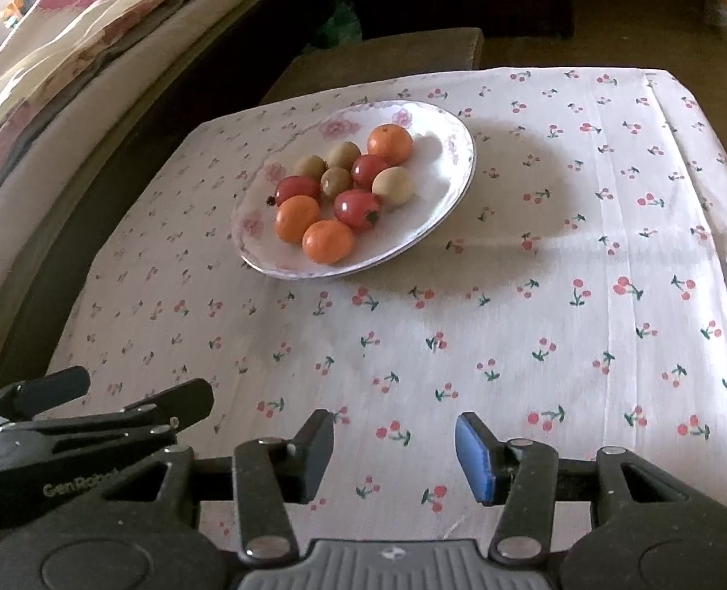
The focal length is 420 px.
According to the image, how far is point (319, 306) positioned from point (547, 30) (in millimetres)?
998

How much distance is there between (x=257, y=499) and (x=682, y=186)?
311 mm

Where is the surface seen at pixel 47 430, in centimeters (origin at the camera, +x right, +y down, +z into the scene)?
(-11.9, 4.7, 12.1)

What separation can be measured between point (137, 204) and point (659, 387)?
0.528 m

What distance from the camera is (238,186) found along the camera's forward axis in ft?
1.316

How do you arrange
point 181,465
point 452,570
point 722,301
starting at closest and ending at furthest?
point 452,570
point 181,465
point 722,301

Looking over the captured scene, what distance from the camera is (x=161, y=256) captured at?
1.235 ft

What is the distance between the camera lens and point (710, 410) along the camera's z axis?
0.158 meters

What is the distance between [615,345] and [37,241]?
20.69 inches

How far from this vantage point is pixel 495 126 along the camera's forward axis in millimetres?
324

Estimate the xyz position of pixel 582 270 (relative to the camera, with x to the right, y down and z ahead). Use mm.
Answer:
(129, -16, 229)

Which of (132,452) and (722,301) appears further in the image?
(722,301)

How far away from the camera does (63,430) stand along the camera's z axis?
122mm

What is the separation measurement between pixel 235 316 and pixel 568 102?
32.5 centimetres

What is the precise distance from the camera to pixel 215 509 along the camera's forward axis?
227 millimetres

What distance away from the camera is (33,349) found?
350 millimetres

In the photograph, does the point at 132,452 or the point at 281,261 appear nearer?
the point at 132,452

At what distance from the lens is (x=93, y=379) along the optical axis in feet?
1.056

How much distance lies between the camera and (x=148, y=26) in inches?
18.43

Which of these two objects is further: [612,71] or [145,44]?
[145,44]

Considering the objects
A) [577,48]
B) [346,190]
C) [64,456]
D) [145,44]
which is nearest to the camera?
[64,456]

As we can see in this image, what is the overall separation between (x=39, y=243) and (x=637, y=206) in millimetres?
551

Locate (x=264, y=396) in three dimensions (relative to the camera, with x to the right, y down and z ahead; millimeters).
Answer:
(-63, 64, 260)
